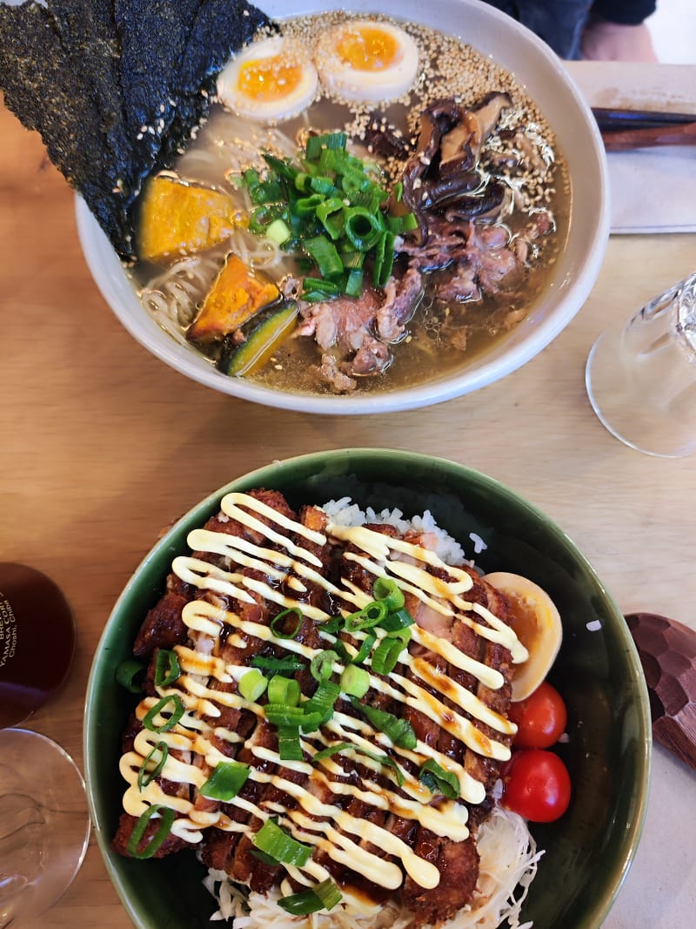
[INFO] gripper opening for the cherry tomato at pixel (537, 785) (cm): 2.6
[INFO] the kabocha squash piece at pixel (181, 218) measured width (cm): 3.5
[INFO] the soft boiled egg half at pixel (366, 60) width (real) (cm): 3.8
[INFO] width of the boiled egg half in donburi at pixel (269, 81) (cm): 3.8
[INFO] the cherry tomato at pixel (537, 785) depth (cm): 29.3
[INFO] max dimension of the zucchini slice (cm): 4.0
[INFO] depth at the zucchini slice (cm): 35.5
